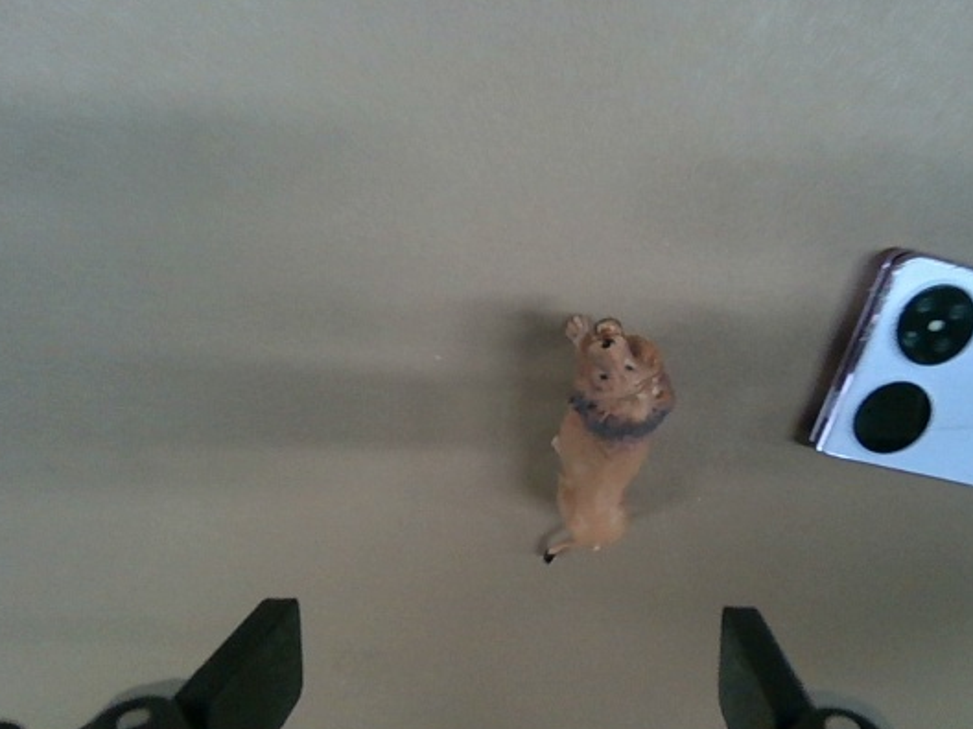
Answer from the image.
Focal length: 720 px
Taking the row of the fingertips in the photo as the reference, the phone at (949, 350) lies above it.
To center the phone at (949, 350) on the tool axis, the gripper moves 16 cm right and 6 cm up.
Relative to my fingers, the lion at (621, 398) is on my right.
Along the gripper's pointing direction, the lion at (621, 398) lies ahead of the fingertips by 6 cm.
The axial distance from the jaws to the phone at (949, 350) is 11 cm.
